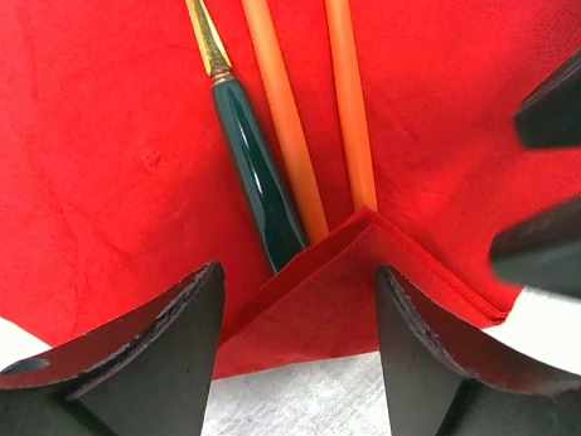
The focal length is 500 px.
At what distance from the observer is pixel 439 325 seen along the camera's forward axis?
95mm

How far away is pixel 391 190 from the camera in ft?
0.56

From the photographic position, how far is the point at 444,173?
171 millimetres

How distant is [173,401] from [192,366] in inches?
0.55

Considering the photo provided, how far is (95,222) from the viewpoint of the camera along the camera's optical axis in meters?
0.16

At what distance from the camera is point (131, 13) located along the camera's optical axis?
0.15 meters

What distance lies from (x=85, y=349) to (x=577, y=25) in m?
0.19

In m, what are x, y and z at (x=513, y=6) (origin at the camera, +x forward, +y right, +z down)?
(0.169, 0.078, -0.074)

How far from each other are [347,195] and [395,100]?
0.119ft

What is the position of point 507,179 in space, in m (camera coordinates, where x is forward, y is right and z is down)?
(0.175, 0.078, -0.014)

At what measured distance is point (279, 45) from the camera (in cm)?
15.6

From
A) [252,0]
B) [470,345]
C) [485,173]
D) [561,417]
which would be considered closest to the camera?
[561,417]

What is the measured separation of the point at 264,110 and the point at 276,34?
0.080 ft

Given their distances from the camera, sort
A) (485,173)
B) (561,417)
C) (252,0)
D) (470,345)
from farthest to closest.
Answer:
1. (485,173)
2. (252,0)
3. (470,345)
4. (561,417)

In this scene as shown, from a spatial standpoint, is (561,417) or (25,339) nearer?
(561,417)

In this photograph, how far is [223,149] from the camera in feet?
0.53

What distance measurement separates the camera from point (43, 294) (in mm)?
159

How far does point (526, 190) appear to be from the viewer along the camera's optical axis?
6.94 inches

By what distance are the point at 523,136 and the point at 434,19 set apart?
59 mm

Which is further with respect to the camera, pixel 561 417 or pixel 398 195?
pixel 398 195

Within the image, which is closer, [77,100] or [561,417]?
[561,417]

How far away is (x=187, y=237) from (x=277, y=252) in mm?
30

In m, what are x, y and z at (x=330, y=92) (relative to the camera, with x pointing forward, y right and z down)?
(0.163, 0.013, -0.041)
